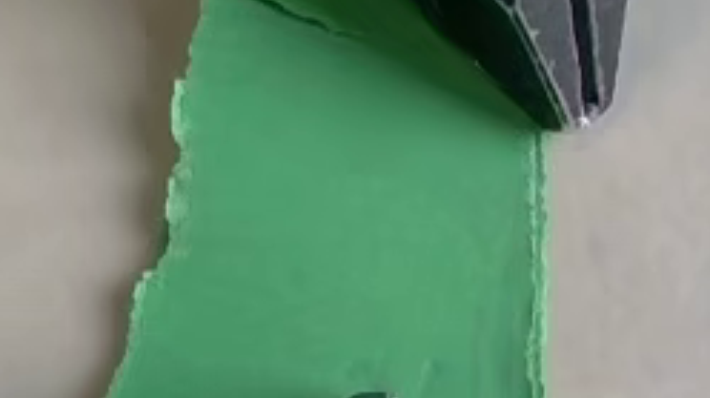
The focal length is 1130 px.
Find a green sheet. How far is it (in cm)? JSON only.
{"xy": [359, 184], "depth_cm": 11.4}
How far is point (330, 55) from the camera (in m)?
0.12
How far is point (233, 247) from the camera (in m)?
0.11
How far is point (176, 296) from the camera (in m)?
0.11
